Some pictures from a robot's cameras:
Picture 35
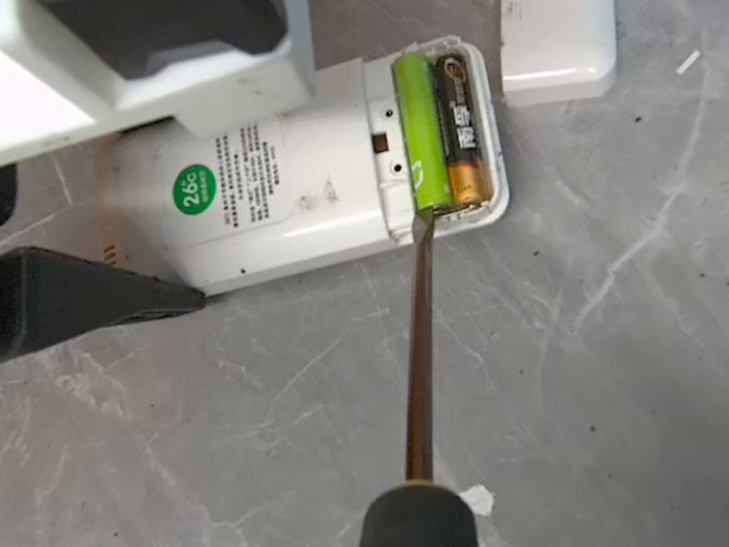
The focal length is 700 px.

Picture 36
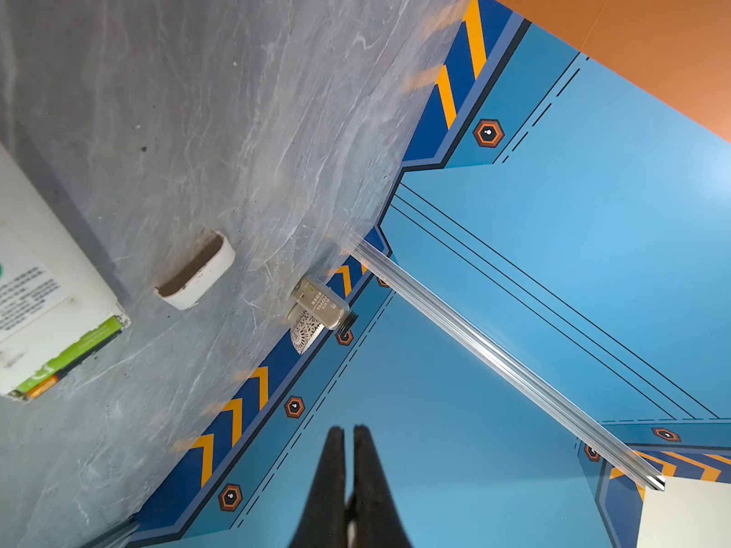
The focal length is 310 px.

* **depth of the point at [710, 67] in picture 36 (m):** 0.32
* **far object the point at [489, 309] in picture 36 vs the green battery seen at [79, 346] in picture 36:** point at [489, 309] in picture 36
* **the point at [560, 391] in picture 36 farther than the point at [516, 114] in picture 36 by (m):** 0.38
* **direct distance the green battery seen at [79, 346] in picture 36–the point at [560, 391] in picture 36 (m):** 0.98
